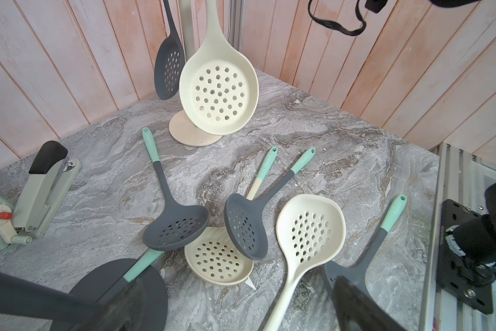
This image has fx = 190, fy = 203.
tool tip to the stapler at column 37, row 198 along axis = 19 centimeters
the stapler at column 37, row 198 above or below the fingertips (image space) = above
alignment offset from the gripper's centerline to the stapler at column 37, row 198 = 31 centimeters to the left, 8 centimeters down
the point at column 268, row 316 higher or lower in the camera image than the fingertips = lower
